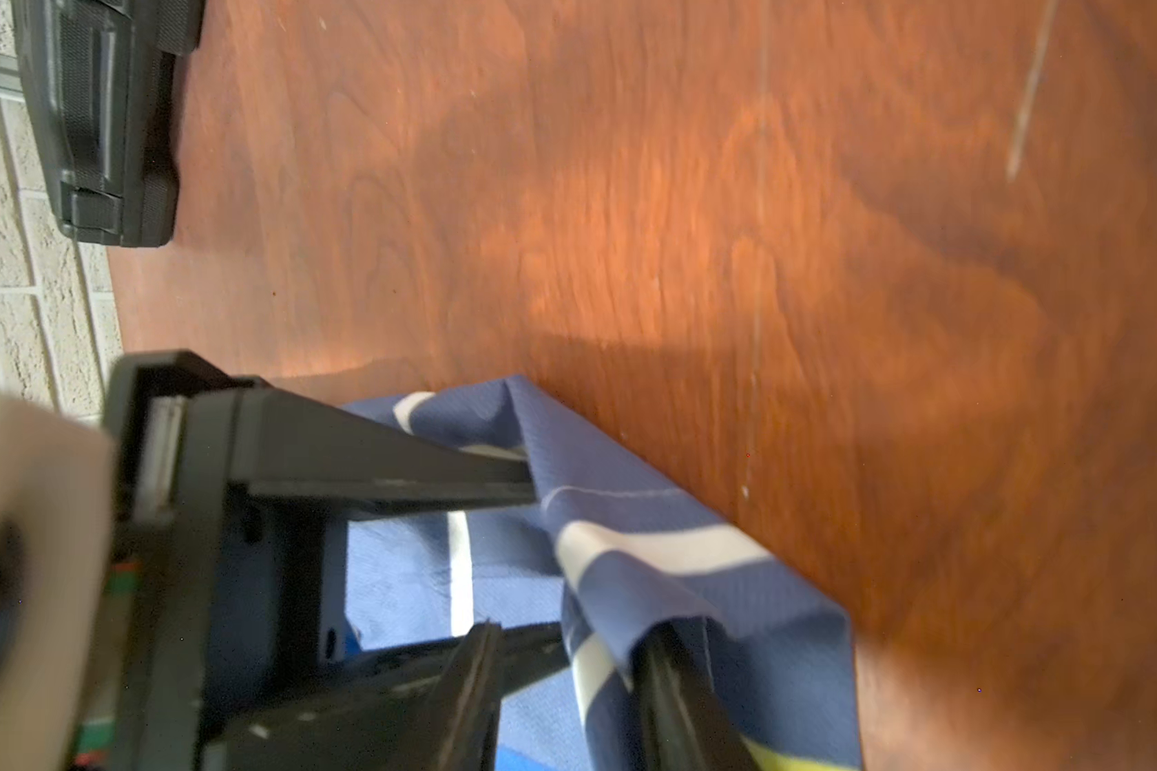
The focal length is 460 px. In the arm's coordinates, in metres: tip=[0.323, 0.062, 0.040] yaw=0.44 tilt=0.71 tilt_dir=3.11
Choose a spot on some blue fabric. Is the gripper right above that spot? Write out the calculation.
Blue fabric: at (579, 560)
Where the gripper would land: (590, 648)
Error right in the image ≈ -0.002 m
Error up in the image ≈ 0.020 m
Image right, in the arm's axes = (cos(yaw), sin(yaw)) = (cos(0.44), sin(0.44)) = (0.905, 0.426)
Image up, in the arm's axes = (-sin(yaw), cos(yaw)) = (-0.426, 0.905)
Move = error right · image right + error up · image up = -0.002 · (0.905, 0.426) + 0.020 · (-0.426, 0.905) = (-0.010, 0.017) m
Goal = tip + move = (0.323, 0.062) + (-0.010, 0.017) = (0.313, 0.079) m
Length of the move = √((-0.010)² + 0.017²) = 0.01972 m
Lined up (within 0.02 m)? 0.01972 < 0.02, so yes
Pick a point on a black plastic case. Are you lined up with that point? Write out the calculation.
Black plastic case: at (102, 35)
Where the gripper would land: (590, 648)
Error right in the image ≈ -0.340 m
Error up in the image ≈ 0.208 m
Image right, in the arm's axes = (cos(yaw), sin(yaw)) = (cos(0.44), sin(0.44)) = (0.905, 0.426)
Image up, in the arm's axes = (-sin(yaw), cos(yaw)) = (-0.426, 0.905)
Move = error right · image right + error up · image up = -0.340 · (0.905, 0.426) + 0.208 · (-0.426, 0.905) = (-0.396, 0.043) m
Goal = tip + move = (0.323, 0.062) + (-0.396, 0.043) = (-0.073, 0.105) m
Length of the move = √((-0.396)² + 0.043²) = 0.398 m
Lined up (within 0.02 m)? 0.398 ≥ 0.02, so no
